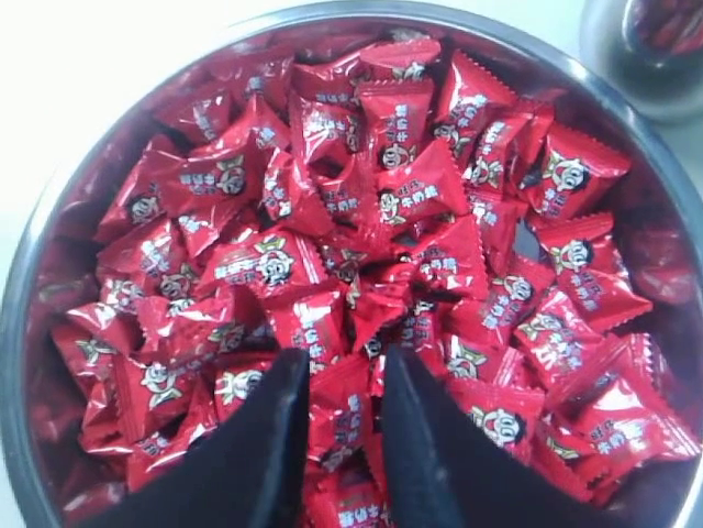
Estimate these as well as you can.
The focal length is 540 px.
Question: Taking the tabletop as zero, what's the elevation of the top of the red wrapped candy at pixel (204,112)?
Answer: 0.025 m.

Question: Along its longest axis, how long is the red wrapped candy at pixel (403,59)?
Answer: 0.026 m.

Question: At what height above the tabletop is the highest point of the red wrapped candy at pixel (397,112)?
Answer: 0.015 m.

